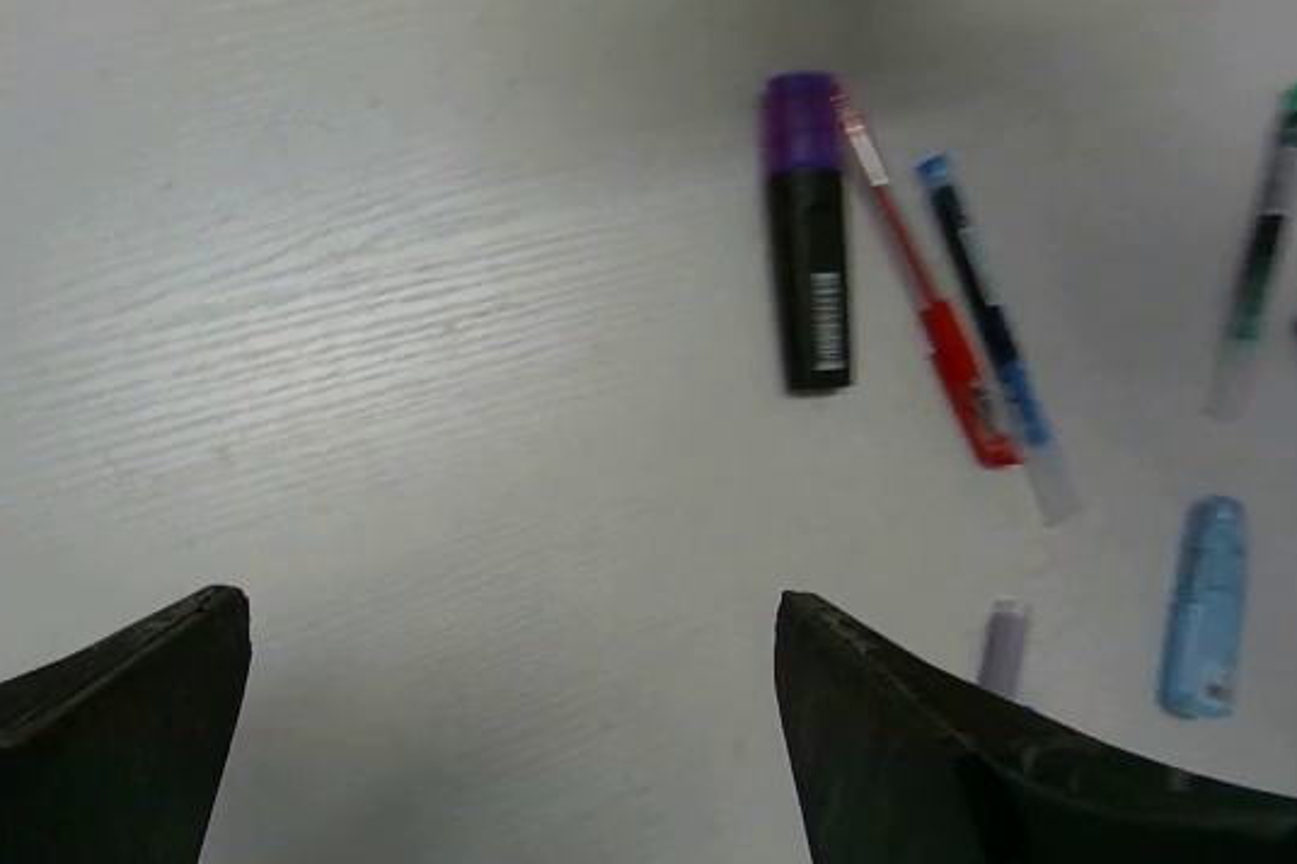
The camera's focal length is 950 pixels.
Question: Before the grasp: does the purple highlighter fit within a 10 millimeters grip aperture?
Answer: no

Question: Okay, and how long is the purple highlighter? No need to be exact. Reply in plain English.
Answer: Best guess, 106 millimeters.

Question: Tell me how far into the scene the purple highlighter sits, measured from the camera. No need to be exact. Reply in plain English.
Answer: The camera is 313 millimeters from the purple highlighter.

